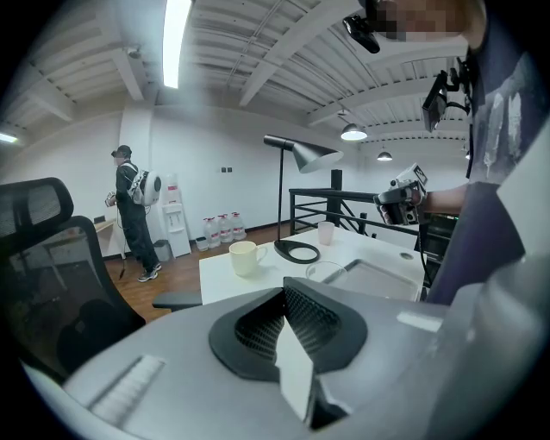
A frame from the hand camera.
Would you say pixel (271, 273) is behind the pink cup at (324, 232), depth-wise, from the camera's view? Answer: No
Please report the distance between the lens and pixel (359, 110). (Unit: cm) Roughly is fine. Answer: Looks like 198cm.
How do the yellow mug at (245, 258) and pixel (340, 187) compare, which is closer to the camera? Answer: That's the yellow mug at (245, 258).
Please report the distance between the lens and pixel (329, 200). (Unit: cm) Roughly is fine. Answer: It's roughly 205cm from the lens.
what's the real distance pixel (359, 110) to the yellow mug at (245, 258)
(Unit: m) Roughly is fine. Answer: It's about 3.53m.
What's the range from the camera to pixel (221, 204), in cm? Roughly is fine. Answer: It's about 236cm away.
